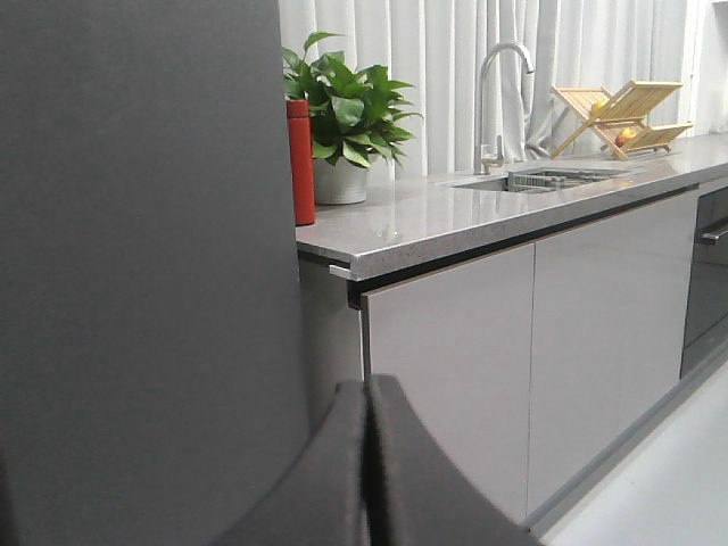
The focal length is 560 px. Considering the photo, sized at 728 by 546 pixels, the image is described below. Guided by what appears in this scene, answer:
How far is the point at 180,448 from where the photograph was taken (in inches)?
27.20

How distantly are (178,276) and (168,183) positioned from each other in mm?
110

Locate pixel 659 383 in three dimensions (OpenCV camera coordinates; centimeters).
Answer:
(98.5, 41.6, 190.3)

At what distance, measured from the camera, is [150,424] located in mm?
656

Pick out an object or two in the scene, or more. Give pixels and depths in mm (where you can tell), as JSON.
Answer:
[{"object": "red bottle", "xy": [299, 159], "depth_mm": 1033}, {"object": "plant", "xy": [347, 115], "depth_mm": 1162}, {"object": "sink tap", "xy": [482, 105]}]

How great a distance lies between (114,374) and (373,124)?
825 mm

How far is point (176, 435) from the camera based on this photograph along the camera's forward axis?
0.68m

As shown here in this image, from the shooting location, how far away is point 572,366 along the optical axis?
138.0cm

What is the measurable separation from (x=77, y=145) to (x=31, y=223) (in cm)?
8.7

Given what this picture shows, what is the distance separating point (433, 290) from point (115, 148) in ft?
1.75

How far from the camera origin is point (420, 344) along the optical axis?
92.3 centimetres

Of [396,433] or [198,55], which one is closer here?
[396,433]

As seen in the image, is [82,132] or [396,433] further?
[82,132]

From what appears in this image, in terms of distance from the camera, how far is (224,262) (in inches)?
27.66

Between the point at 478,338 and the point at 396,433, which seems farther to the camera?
the point at 478,338

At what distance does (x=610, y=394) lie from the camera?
160.0cm

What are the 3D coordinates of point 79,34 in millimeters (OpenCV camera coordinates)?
(-273, -213, 529)

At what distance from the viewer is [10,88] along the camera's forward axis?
502mm
